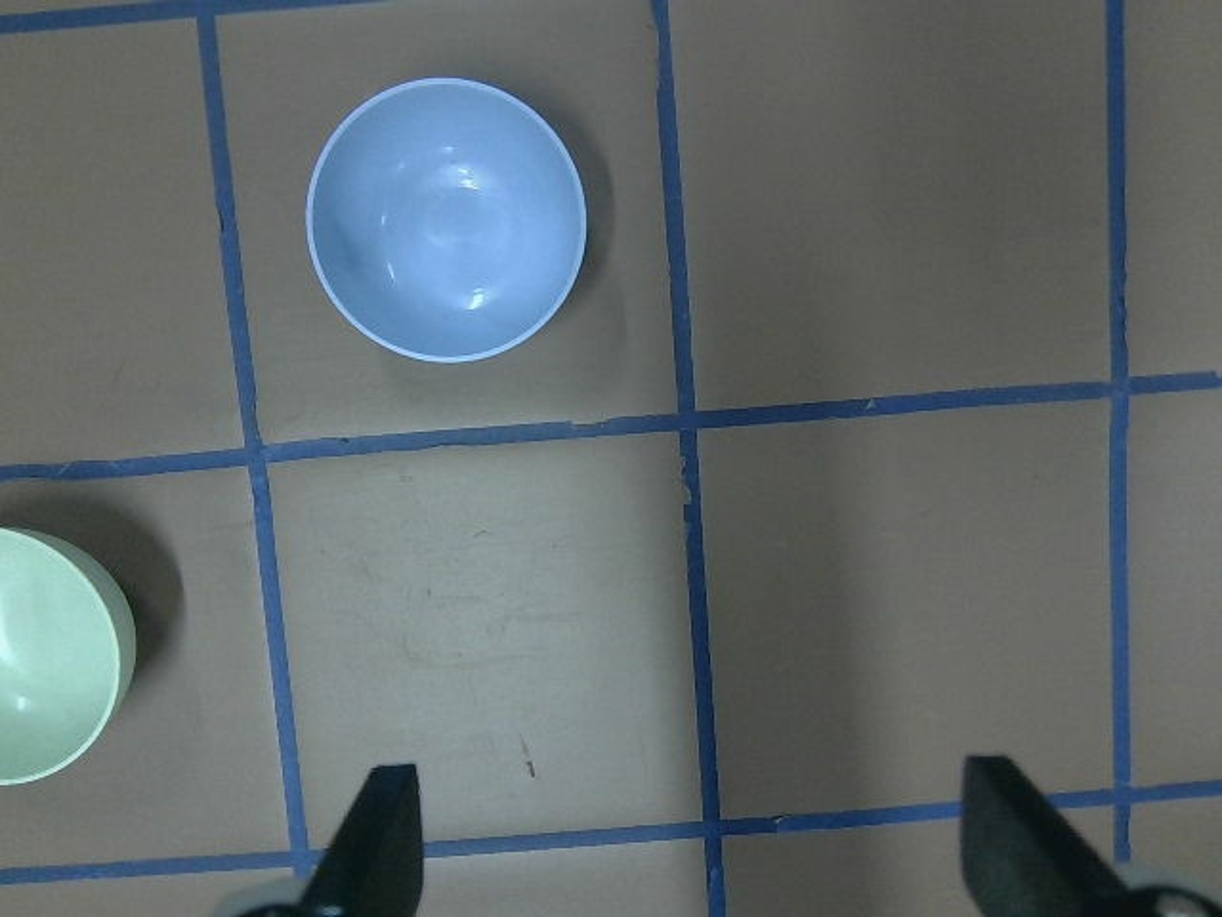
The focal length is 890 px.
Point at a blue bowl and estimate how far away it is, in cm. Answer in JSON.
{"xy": [443, 205], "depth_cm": 47.0}
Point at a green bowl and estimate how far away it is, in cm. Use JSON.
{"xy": [65, 616], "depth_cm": 49.9}
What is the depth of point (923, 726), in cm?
51.3
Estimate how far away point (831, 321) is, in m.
0.489
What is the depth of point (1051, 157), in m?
0.479
